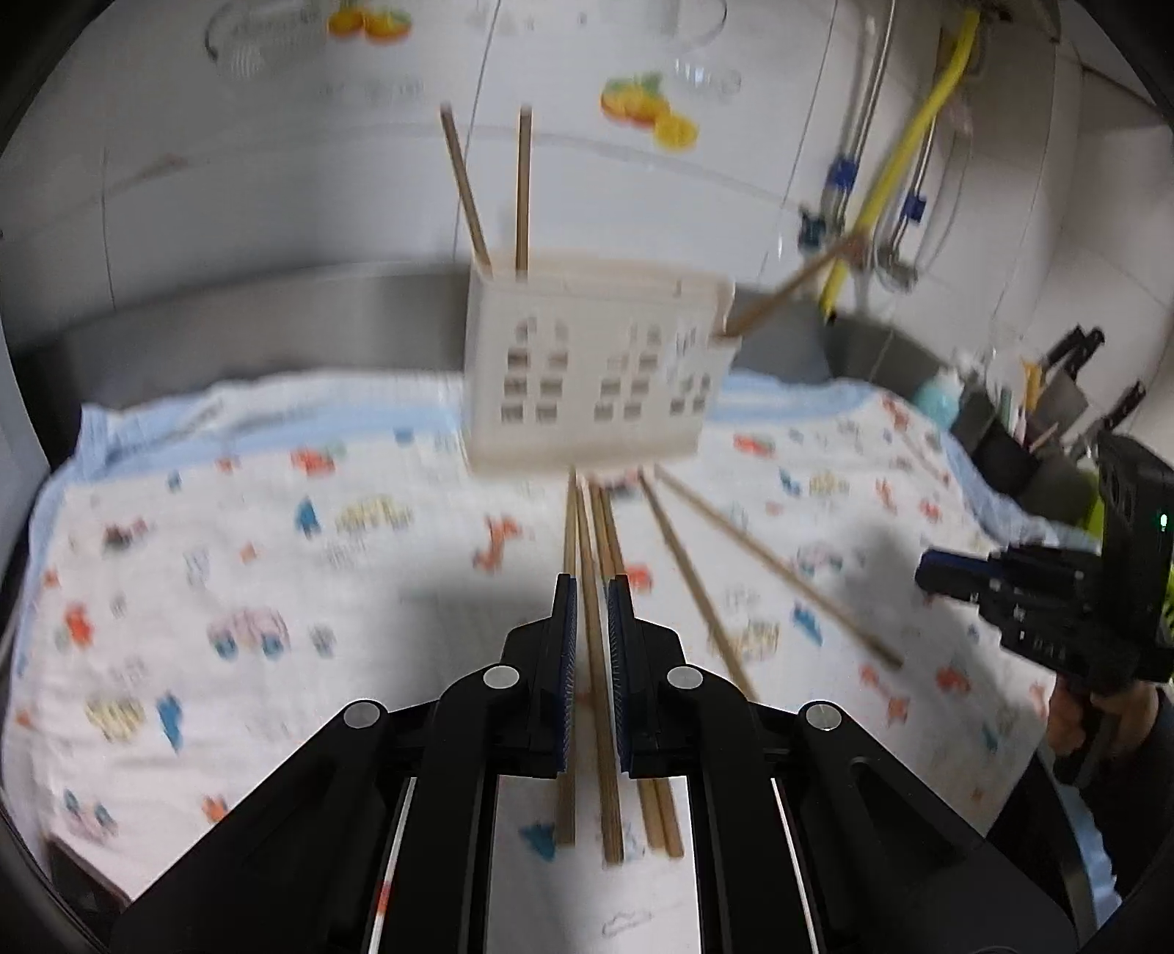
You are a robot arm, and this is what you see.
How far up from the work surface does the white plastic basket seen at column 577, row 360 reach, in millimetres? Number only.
140
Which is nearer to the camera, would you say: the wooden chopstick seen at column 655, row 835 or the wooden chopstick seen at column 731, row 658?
wooden chopstick seen at column 655, row 835
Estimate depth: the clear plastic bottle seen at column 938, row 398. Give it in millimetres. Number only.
472
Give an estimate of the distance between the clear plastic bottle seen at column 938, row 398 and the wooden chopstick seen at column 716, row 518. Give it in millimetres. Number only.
429
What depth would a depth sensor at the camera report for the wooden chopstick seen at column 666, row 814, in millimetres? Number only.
162
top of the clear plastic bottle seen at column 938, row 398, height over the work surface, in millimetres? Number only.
111
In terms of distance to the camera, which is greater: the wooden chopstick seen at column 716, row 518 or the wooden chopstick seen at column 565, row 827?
wooden chopstick seen at column 716, row 518
